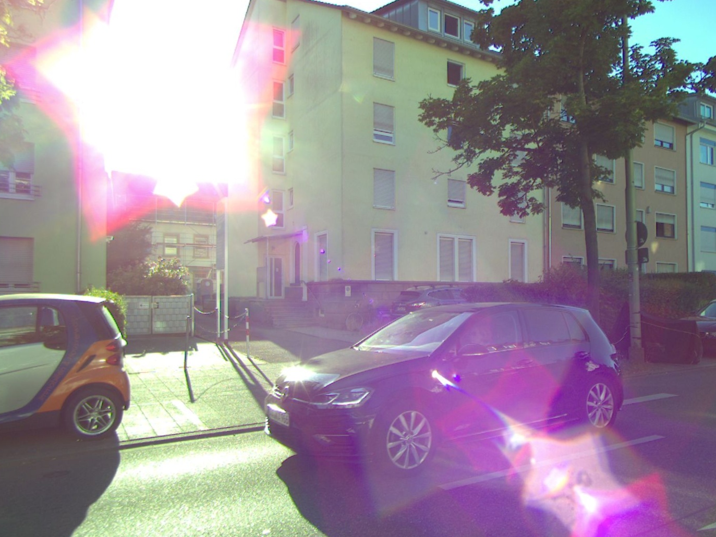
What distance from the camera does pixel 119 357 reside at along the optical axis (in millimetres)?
5866

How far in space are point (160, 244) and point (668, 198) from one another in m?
40.8

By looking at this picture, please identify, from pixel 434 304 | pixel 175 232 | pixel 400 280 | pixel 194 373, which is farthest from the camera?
pixel 175 232

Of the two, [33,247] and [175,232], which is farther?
[175,232]

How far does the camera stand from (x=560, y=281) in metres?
16.0

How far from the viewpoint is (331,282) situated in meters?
21.0

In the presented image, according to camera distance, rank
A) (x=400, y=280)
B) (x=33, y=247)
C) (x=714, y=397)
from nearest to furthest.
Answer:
1. (x=714, y=397)
2. (x=33, y=247)
3. (x=400, y=280)

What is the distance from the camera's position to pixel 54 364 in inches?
216

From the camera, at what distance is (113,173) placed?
50.3 m

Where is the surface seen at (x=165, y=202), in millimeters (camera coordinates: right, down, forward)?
(-18775, -6143, 50076)

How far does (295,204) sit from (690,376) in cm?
1812

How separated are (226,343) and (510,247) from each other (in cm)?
1632

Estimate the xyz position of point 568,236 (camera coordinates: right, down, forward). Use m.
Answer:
(11.35, -1.65, 27.85)

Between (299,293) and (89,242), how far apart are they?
9.78 m

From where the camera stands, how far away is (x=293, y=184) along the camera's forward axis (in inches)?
971

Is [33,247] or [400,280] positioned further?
[400,280]

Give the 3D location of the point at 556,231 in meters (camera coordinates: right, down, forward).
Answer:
(10.54, -1.89, 27.39)

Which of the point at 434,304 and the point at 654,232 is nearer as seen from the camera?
the point at 434,304

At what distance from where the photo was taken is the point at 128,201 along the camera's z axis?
158ft

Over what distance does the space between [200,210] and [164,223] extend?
408 centimetres

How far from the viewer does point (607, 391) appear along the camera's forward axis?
583 centimetres

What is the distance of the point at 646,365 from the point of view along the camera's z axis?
10884 mm

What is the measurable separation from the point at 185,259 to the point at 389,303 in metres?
35.0
